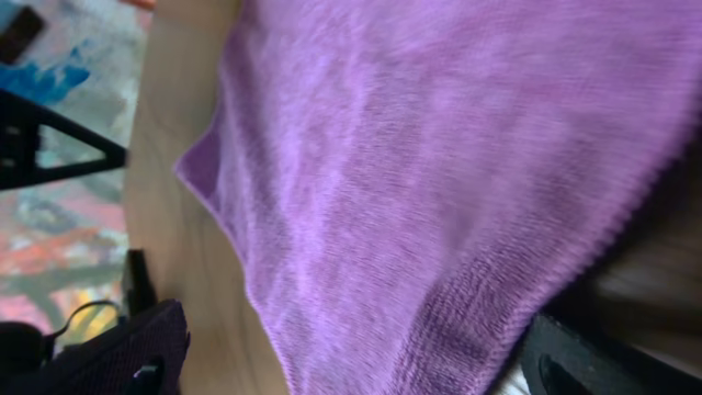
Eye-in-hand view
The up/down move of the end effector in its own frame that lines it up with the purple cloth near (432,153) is 3 cm up.
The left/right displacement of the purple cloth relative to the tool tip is 3 cm to the right.
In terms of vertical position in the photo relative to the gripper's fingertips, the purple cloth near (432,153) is further up.
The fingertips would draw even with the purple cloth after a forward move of 5 cm.
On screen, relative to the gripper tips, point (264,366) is lower.
